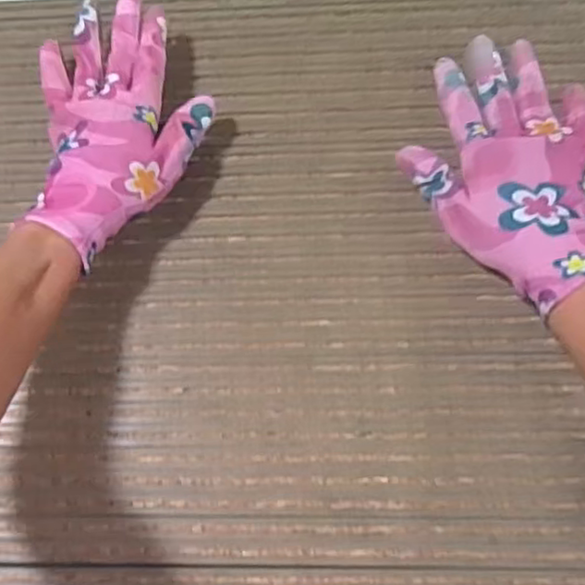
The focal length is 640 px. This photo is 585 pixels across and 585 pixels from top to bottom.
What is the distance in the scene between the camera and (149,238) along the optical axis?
464 mm

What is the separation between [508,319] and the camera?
461mm

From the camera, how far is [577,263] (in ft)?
1.311

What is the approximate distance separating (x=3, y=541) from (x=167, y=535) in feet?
0.375

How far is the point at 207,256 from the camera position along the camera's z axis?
1.512ft

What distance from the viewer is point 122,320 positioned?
1.460 feet

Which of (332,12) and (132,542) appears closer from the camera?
(132,542)

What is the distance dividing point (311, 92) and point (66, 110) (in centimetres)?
17.8

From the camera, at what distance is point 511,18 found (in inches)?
20.45

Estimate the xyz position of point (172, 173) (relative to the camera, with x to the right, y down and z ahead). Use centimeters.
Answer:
(-8.0, -7.5, 42.0)

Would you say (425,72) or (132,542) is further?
(425,72)

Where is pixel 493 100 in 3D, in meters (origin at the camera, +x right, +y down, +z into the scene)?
(0.130, -0.124, 0.470)

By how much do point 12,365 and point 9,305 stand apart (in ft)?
0.108

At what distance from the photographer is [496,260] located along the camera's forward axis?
16.92 inches

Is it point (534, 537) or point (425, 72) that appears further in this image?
point (425, 72)

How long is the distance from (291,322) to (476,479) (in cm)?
16.1

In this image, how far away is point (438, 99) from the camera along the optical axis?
1.600 ft

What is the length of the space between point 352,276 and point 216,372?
11.7cm

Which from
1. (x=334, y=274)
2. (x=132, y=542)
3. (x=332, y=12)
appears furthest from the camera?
(x=332, y=12)

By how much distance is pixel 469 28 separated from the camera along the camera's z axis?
1.694ft

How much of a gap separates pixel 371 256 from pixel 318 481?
0.528 feet

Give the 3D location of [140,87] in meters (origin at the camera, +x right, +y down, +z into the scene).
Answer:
(-0.103, -0.132, 0.432)

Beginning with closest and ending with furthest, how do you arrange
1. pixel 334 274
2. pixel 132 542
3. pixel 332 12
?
pixel 132 542
pixel 334 274
pixel 332 12
